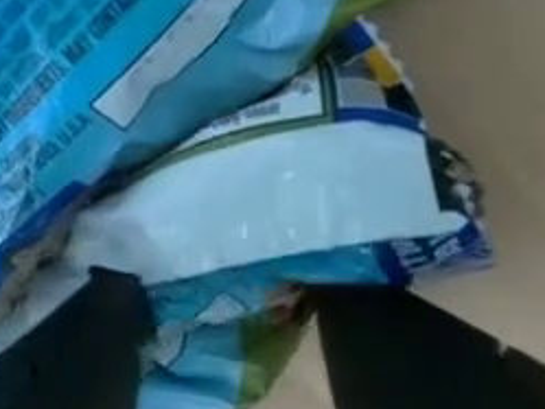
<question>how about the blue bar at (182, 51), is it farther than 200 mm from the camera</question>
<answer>no</answer>
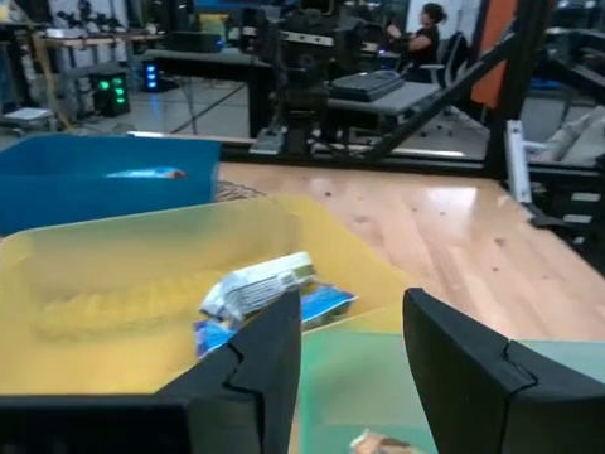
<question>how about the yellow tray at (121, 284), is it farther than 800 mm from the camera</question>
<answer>no</answer>
